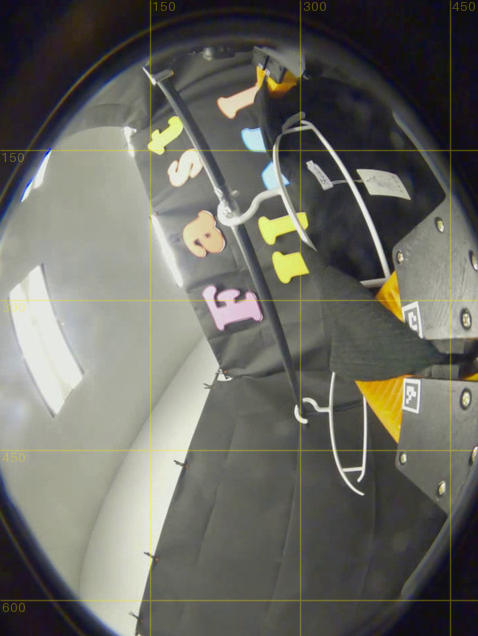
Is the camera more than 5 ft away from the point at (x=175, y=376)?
yes
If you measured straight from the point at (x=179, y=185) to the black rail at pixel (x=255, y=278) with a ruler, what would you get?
3.4 ft
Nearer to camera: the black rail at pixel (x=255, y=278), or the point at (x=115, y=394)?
the black rail at pixel (x=255, y=278)
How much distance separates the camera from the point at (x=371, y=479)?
1.6 ft
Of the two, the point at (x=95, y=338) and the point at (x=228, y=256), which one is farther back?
the point at (x=95, y=338)
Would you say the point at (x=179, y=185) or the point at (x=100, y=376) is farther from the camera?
the point at (x=100, y=376)
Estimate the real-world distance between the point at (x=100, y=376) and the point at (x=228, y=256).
6.6 ft
